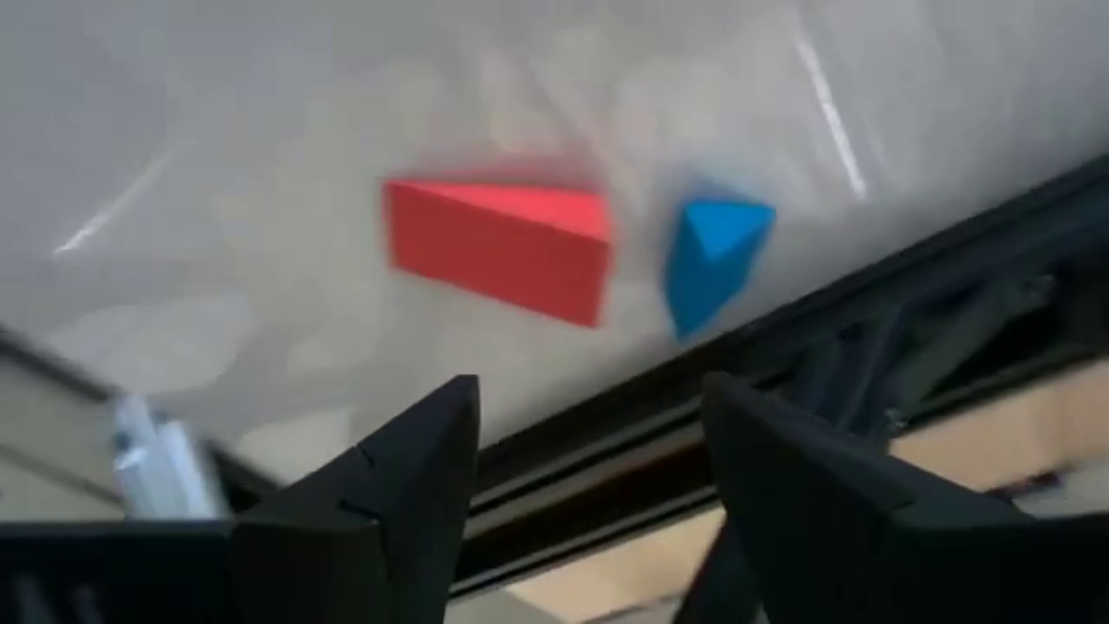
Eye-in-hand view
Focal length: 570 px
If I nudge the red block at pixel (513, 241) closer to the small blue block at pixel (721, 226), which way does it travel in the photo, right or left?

right

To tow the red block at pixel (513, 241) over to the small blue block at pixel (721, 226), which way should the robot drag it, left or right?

right

